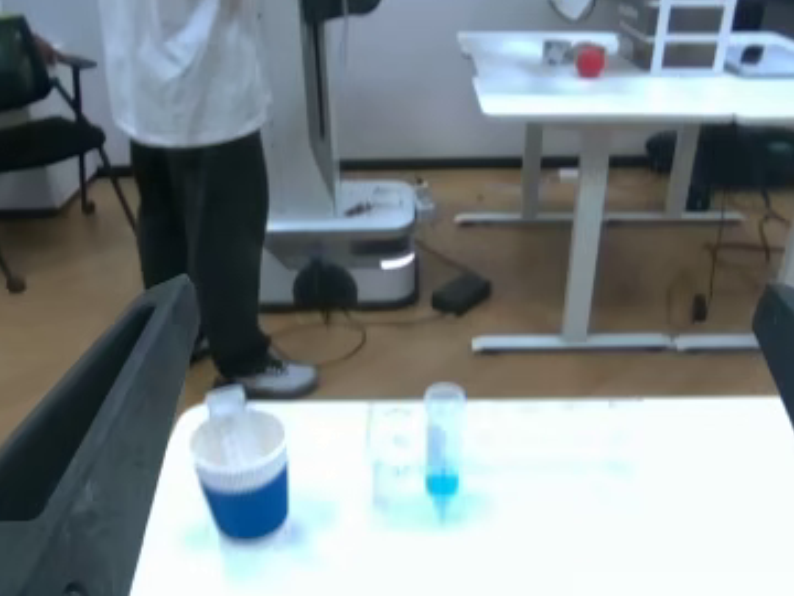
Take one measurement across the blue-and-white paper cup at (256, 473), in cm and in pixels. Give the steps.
Real span ≈ 6.4 cm
Endpoints: (201, 485), (288, 467)
Span in the image = √((288 − 201)² + (485 − 467)²) = 89 px
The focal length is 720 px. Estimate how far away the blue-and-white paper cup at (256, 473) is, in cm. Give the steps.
Distance from the camera = focal length × real span / span in the image = 720 × 6.4 / 89 = 51.8 cm
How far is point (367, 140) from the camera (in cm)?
350.5
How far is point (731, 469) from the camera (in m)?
0.640
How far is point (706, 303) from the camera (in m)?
2.267
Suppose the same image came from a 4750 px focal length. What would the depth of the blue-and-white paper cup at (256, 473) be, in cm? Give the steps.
Distance from the camera = focal length × real span / span in the image = 4750 × 6.4 / 89 = 341.6 cm
